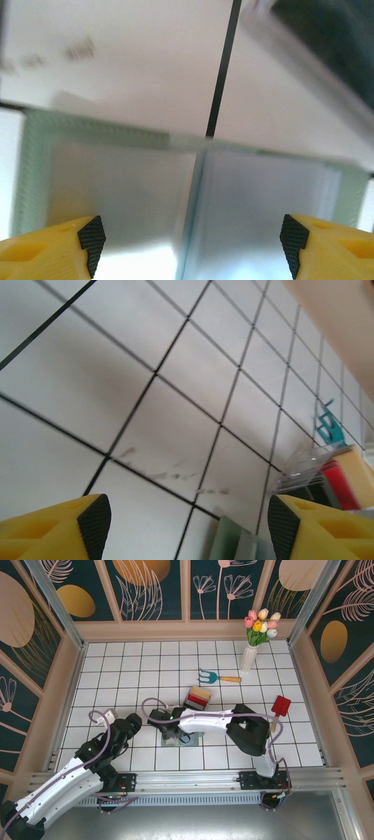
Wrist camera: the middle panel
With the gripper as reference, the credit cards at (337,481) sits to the right.
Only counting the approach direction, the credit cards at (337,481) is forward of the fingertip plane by 16.7 cm.
